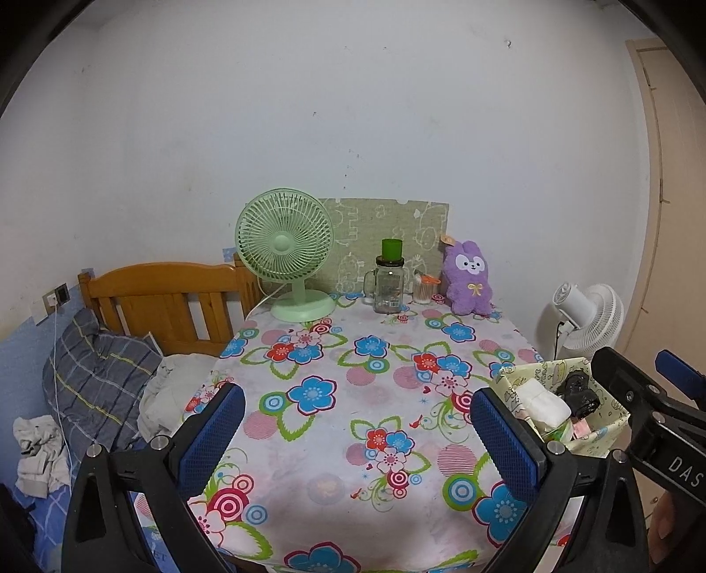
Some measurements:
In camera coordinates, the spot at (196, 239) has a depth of 75 cm.
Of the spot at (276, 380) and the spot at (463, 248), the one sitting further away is the spot at (463, 248).
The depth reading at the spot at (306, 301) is 73 cm.
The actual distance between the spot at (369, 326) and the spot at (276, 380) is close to 27 cm.
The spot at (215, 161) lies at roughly 65 cm from the camera.
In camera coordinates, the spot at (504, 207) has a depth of 72 cm.
